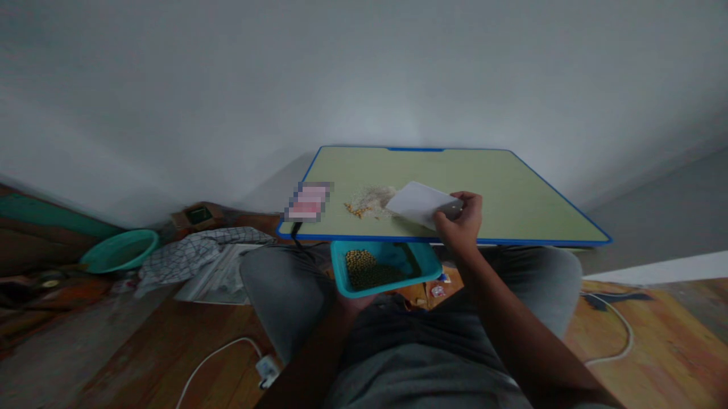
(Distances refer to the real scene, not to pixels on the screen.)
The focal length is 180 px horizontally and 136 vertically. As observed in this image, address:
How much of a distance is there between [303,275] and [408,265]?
9.81 inches

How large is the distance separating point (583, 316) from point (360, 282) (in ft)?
3.511

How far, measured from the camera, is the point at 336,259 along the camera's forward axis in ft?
1.081

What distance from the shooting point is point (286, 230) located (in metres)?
0.340

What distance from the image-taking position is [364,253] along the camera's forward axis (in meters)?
0.424

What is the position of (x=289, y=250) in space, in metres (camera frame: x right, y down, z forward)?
(-0.222, 0.162, 0.487)

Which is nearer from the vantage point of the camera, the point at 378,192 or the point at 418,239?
the point at 418,239

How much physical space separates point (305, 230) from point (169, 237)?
1.145 m

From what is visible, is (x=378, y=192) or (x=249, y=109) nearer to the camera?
(x=378, y=192)

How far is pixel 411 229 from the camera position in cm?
35.5

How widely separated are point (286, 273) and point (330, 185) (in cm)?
29.2

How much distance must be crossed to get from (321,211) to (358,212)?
0.077m

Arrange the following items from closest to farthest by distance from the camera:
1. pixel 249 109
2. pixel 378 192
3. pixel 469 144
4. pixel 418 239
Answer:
pixel 418 239 → pixel 378 192 → pixel 469 144 → pixel 249 109

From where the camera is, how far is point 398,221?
36.3 cm

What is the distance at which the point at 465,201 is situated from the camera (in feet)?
1.008

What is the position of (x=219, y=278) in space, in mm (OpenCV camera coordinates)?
(-676, 431, 800)

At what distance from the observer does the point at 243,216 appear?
1.242m

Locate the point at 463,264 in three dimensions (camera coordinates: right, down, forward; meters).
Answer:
(0.144, 0.122, 0.278)

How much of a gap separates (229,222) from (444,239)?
130.8 cm

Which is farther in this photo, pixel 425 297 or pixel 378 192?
pixel 425 297

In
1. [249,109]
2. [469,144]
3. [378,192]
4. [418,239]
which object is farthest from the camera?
[249,109]

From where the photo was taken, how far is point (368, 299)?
14.84 inches

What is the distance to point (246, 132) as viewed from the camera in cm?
72.4
